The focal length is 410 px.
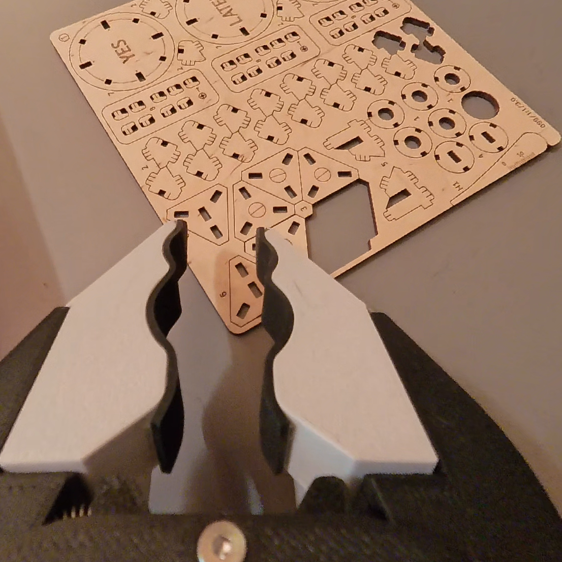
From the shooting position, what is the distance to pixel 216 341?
16.0cm

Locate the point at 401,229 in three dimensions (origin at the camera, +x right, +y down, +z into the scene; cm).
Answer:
(4.9, -2.2, 18.4)

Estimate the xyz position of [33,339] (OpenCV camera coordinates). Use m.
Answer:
(-0.053, 0.012, 0.080)

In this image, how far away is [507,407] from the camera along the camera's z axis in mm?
167

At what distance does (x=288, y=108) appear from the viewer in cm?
19.9

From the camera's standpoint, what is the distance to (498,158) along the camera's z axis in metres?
0.202

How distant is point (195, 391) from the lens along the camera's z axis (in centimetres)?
15.3

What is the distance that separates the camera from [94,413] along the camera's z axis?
6.8 cm

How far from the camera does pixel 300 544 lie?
52mm

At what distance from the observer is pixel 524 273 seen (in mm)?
187

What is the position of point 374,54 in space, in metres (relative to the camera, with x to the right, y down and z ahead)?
(0.045, -0.118, 0.217)

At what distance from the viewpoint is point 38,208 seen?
16.7 centimetres
